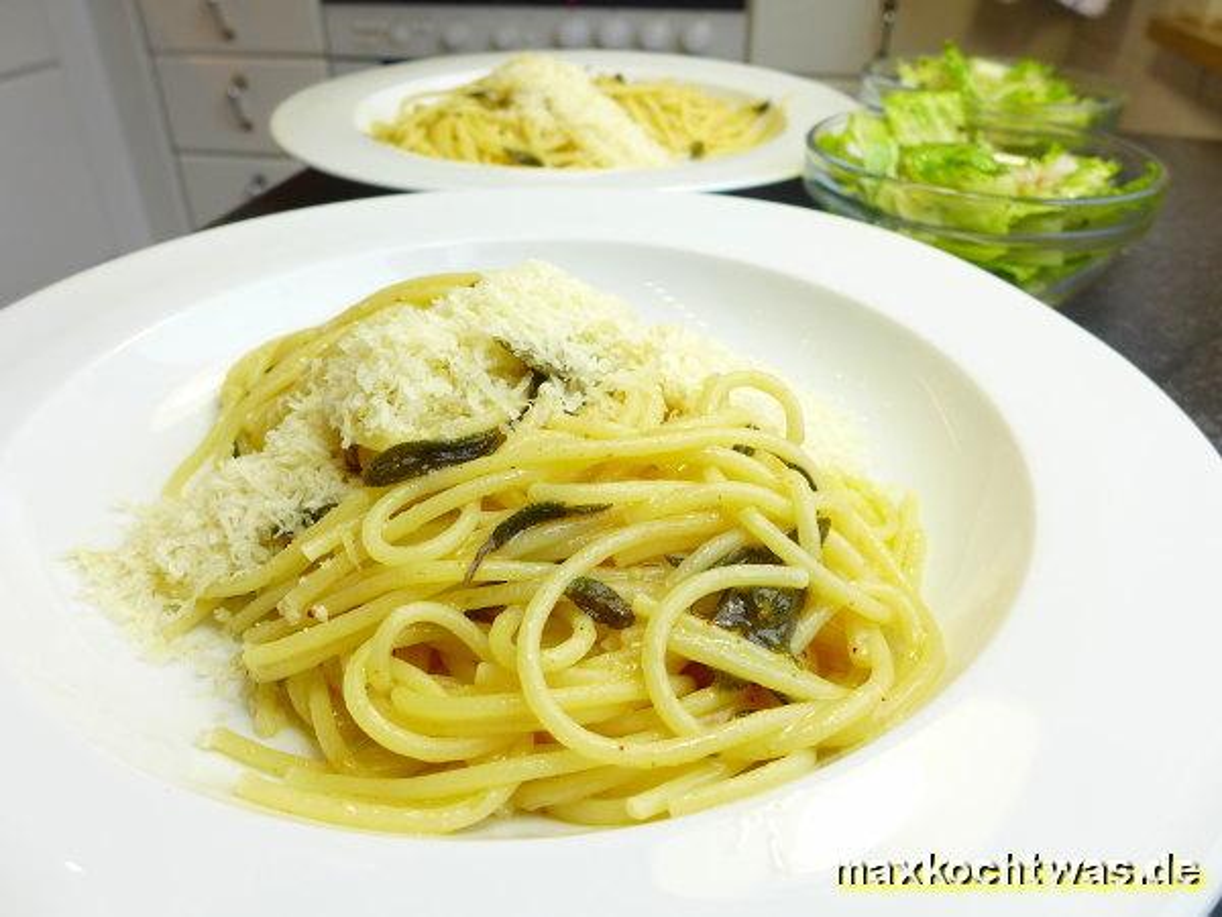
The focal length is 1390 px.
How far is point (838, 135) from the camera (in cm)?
63.3
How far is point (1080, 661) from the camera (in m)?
0.354
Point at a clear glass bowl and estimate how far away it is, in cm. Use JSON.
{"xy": [962, 217], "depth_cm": 55.7}
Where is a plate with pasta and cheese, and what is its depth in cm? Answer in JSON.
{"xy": [557, 121], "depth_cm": 72.7}
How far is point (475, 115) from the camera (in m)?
0.739
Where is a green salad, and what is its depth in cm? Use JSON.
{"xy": [978, 186], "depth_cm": 58.0}
